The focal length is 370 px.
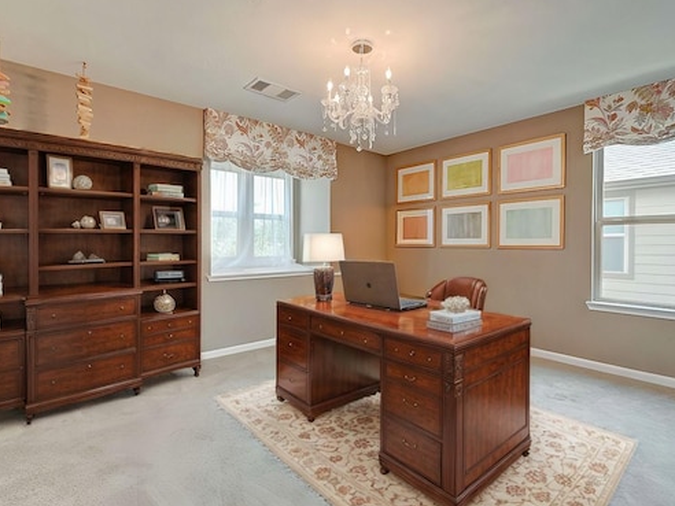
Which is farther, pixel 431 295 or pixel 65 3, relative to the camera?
pixel 431 295

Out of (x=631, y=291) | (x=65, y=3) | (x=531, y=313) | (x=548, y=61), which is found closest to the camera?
(x=65, y=3)

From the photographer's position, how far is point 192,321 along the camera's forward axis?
132 inches

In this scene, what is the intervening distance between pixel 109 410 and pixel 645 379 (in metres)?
4.33

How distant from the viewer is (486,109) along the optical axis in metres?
3.52

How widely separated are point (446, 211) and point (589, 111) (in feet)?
5.91

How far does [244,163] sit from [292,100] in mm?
901

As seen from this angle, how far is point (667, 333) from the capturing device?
293 cm

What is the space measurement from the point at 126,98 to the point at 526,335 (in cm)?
368

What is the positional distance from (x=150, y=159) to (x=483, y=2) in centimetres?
269

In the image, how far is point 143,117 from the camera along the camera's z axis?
3.41m

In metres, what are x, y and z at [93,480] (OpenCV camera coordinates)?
(-1.23, 1.16, 1.94)

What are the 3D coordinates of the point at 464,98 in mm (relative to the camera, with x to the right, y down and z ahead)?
(1169, -1416, 3268)

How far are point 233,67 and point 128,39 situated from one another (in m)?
0.68

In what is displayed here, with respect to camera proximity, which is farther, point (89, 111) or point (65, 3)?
point (89, 111)

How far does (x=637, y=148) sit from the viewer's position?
10.3ft

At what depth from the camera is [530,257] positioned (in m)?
3.81

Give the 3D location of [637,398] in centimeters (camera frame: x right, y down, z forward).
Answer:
(235, 114, 273)

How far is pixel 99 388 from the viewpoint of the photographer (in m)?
2.80

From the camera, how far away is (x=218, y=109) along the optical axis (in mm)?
3708

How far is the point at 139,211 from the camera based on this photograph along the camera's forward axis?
10.3 ft

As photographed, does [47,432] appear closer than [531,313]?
Yes

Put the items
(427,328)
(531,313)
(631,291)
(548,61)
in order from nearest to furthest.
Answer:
(427,328) < (548,61) < (631,291) < (531,313)
